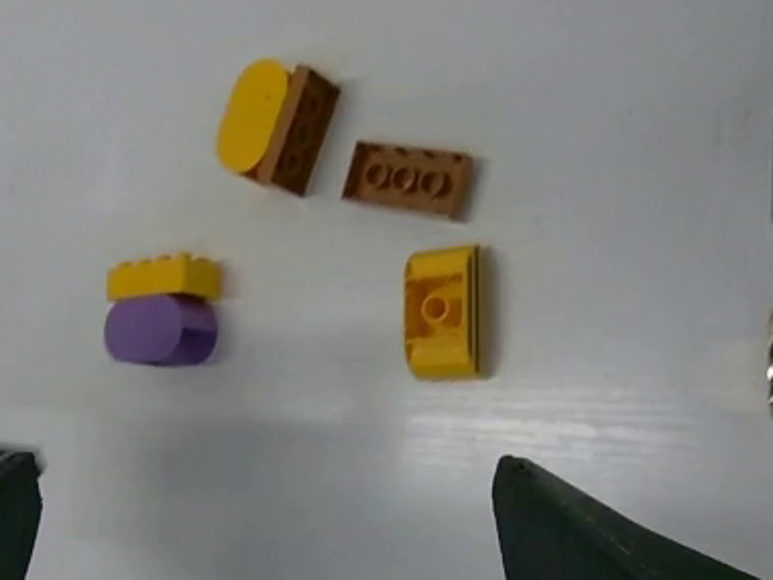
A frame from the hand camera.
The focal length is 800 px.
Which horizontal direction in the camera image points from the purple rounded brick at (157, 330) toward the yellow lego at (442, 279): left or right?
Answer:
right
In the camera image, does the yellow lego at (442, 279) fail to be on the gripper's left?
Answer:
yes
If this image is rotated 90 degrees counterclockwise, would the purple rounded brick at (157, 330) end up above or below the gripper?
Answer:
below
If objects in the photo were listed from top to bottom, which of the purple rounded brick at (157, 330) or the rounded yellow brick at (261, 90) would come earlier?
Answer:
the rounded yellow brick
